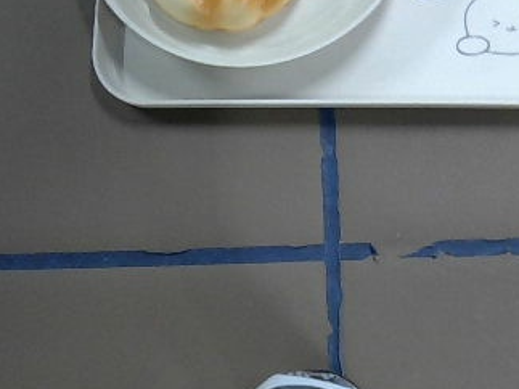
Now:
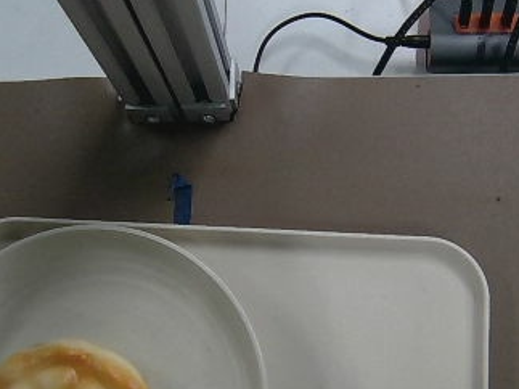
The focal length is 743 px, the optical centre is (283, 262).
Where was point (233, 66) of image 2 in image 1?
out of view
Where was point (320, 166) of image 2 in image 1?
out of view
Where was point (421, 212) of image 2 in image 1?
out of view
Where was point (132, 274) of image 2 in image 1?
out of view
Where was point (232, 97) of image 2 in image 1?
out of view
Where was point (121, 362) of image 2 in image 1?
out of view
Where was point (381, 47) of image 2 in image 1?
out of view
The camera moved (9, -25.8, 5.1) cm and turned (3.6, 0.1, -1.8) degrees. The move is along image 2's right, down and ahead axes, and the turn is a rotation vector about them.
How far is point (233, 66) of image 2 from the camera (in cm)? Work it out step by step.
Match in image 1: out of view, so can't triangulate
Depth by eye ≈ 43.3 cm
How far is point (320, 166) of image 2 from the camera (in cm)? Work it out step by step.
Match in image 1: out of view, so can't triangulate
Depth by eye ≈ 44.3 cm
